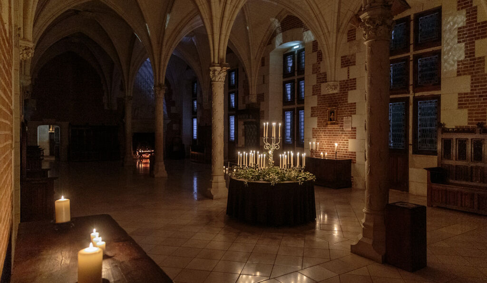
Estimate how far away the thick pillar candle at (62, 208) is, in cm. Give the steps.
Edges: (62, 195), (62, 223)
True size ≈ 21.3 cm
Size in the image = 223 - 195 = 28 px
Focal length ≈ 310 px
Distance from the camera = focal length * true size / size in the image = 310 * 21.3 / 28 = 235.8 cm
